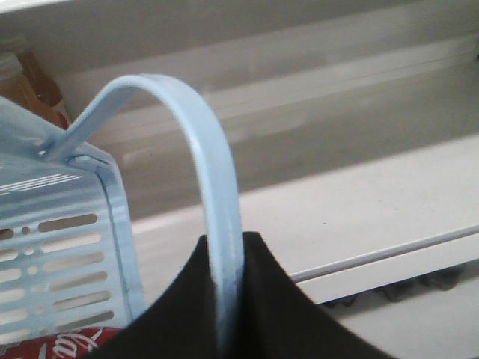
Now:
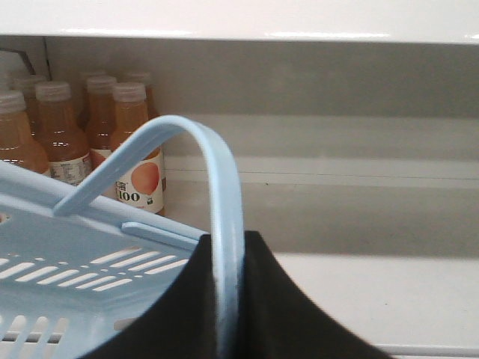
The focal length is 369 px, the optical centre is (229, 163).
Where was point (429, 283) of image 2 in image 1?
[362, 190]
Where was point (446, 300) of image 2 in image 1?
[379, 203]
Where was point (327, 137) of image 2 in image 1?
[244, 62]
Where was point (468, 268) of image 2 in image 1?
[396, 165]
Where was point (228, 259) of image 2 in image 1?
moved
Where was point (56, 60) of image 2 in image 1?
out of view
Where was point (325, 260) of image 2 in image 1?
[263, 194]
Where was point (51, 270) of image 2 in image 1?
out of view
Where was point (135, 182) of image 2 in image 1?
hidden
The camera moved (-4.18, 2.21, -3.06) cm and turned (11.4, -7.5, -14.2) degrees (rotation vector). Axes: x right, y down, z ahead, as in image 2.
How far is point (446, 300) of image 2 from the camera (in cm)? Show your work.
Same point in image 1: (379, 203)
Lens distortion: small
Corrected for the turn = (379, 203) rotated by (-11.4, 7.5, 14.2) degrees = (422, 332)
Disparity in y = 332 − 300 = 32 px
Pixels from centre = 332 − 163 = 169 px
Depth = (focal length × move down − pixels from centre × move ahead) ÷ disparity = (369 × 2.21 − 169 × (-3.06)) ÷ 32 = (815.49 − (-517.14)) ÷ 32 = 1332.63 ÷ 32 = 41.6 cm
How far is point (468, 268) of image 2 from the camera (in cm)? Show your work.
Same point in image 1: (396, 165)
Lens distortion: small
Corrected for the turn = (396, 165) rotated by (-11.4, 7.5, 14.2) degrees = (449, 294)
Disparity in y = 294 − 268 = 26 px
Pixels from centre = 294 − 163 = 131 px
Depth = (focal length × move down − pixels from centre × move ahead) ÷ disparity = (369 × 2.21 − 131 × (-3.06)) ÷ 26 = (815.49 − (-400.86)) ÷ 26 = 1216.35 ÷ 26 = 46.8 cm
